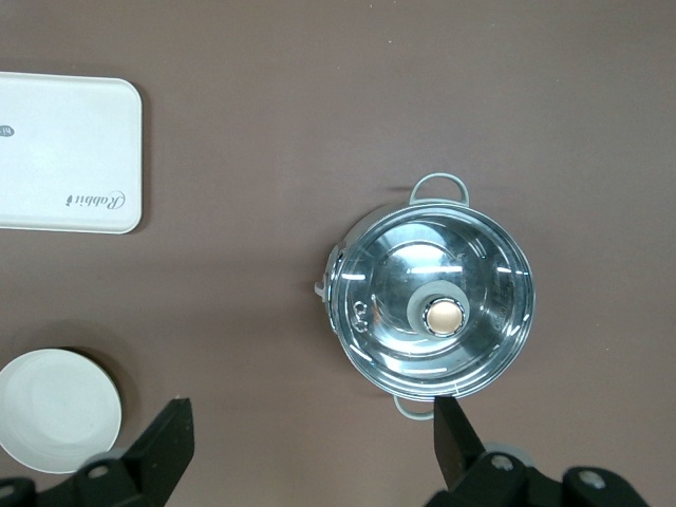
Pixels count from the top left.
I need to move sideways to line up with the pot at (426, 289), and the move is 4 inches to the right.
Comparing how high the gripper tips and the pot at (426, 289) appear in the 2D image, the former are lower.
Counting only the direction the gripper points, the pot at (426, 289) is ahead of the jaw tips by 12 inches.
